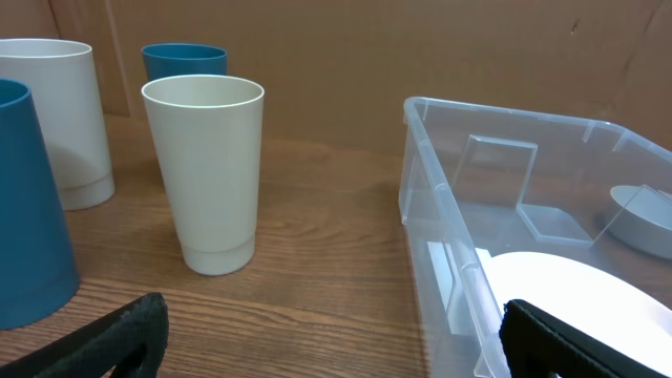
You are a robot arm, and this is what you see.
**distance camera point x=307, y=118
I need it in cm. Roughly is fine. Number only.**
60

**distance camera point x=639, y=308
I need it in cm. Roughly is fine. Number only.**
30

**distance camera point x=594, y=299
I need it in cm. Roughly is fine. Number only.**
32

